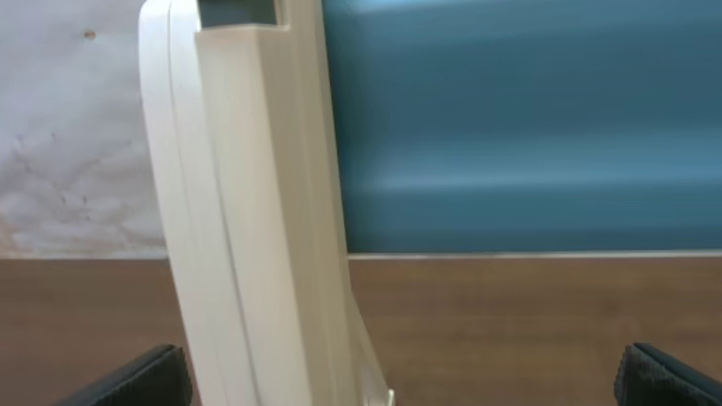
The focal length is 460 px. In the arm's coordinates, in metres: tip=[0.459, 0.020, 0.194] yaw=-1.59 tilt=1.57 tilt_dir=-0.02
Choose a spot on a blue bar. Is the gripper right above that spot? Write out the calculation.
Blue bar: at (596, 106)
Going straight down, the gripper lands: below the image
Error right in the image: about 0.056 m
Error up in the image: about 0.050 m
Image right, in the arm's axes = (cos(yaw), sin(yaw)) = (cos(-1.59), sin(-1.59)) = (-0.019, -1.000)
Image up, in the arm's axes = (-sin(yaw), cos(yaw)) = (1.000, -0.019)
Move = error right * image right + error up * image up = 0.056 * (-0.019, -1.000) + 0.050 * (1.000, -0.019) = (0.049, -0.057) m
Goal = tip + move = (0.459, 0.020) + (0.049, -0.057) = (0.508, -0.037) m
Distance to move = sqrt(0.049^2 + (-0.057)^2) = 0.075 m
Lined up (within 0.02 m)? 0.075 >= 0.02, so no
